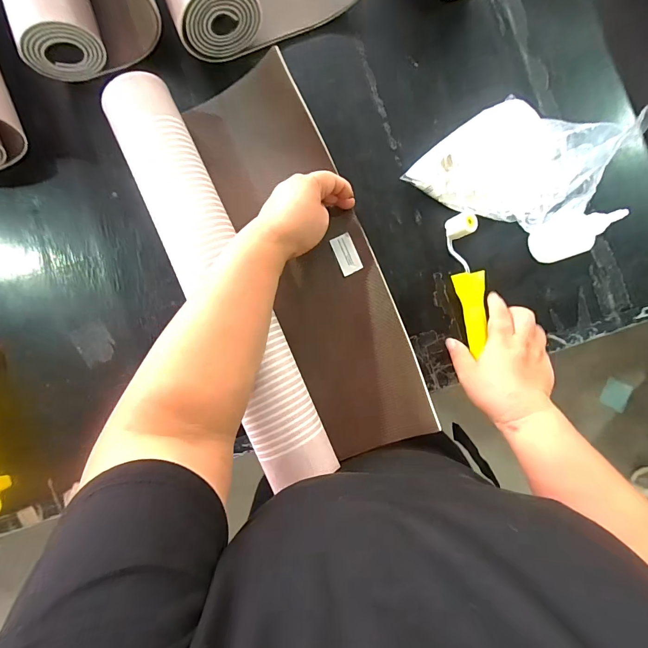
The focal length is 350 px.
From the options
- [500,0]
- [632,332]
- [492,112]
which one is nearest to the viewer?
[492,112]

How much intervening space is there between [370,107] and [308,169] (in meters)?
0.121

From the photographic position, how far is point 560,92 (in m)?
0.468

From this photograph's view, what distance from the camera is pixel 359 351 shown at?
42.3 centimetres

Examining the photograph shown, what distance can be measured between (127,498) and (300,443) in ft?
0.614

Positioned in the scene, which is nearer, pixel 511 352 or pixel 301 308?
pixel 511 352

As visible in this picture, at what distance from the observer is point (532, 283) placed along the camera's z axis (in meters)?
0.455

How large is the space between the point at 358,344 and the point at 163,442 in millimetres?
242

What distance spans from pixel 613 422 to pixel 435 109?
156.4 cm

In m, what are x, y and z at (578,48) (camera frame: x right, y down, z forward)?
(0.341, -0.369, 0.472)

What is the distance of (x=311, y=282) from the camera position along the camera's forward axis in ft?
1.433

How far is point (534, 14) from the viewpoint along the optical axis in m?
0.477

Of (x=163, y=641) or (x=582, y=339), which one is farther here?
(x=582, y=339)

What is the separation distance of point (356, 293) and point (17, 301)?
41.7 cm

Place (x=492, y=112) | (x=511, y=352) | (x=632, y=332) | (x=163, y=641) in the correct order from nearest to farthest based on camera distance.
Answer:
(x=163, y=641) < (x=511, y=352) < (x=492, y=112) < (x=632, y=332)

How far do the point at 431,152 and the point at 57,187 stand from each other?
18.31 inches

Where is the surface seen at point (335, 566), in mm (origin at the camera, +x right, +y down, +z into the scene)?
(6, 128, 186)

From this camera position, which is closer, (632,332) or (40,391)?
(40,391)

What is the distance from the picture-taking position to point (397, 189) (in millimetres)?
452

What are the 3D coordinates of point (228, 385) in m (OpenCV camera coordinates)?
(-0.078, 0.050, 0.288)

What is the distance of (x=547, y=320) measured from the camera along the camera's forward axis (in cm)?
45.1

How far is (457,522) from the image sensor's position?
0.678 feet

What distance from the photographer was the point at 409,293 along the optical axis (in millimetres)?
447
